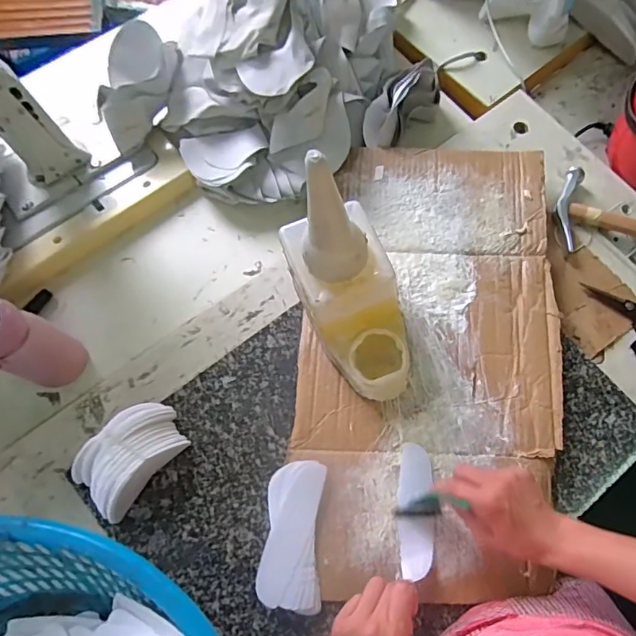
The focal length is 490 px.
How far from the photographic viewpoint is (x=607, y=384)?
587 millimetres

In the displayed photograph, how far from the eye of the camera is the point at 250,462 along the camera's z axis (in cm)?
61.1

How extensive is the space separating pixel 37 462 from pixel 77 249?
0.994ft

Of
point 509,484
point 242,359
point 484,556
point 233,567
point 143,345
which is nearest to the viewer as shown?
point 509,484

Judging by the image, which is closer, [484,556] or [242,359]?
[484,556]

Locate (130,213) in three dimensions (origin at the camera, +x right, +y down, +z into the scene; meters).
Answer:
(-0.264, -0.143, 0.818)

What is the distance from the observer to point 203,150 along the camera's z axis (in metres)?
0.797

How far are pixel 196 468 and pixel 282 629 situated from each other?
0.215 m

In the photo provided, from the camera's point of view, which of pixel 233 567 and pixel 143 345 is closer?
pixel 233 567

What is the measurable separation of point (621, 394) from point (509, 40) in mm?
650

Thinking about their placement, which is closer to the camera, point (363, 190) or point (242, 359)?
point (242, 359)

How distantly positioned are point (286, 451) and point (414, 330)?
228mm

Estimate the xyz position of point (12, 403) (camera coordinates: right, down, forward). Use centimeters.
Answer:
(-39.6, 12.4, 73.0)

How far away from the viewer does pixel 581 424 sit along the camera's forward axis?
569 mm

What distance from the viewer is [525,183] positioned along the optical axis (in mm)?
710

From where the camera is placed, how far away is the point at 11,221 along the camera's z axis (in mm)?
813

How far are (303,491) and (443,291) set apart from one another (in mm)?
321

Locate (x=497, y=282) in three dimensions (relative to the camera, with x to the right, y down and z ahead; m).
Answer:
(0.251, -0.046, 0.656)

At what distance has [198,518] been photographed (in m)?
0.591

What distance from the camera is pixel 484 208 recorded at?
70.4 cm

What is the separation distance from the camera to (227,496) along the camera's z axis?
1.957 ft

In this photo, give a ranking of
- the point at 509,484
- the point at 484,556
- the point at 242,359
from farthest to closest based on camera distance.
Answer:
the point at 242,359 → the point at 484,556 → the point at 509,484

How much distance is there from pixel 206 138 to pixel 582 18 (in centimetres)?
69.1
